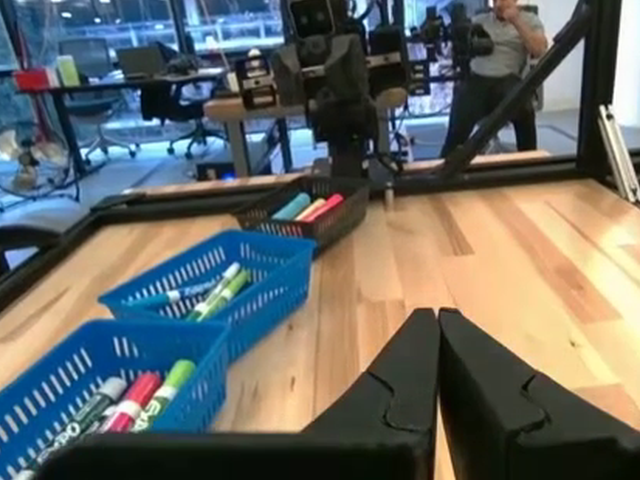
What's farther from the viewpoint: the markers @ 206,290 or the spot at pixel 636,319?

the markers @ 206,290

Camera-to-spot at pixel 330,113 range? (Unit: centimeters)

67.4 cm

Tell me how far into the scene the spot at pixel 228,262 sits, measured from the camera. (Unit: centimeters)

52.2 cm

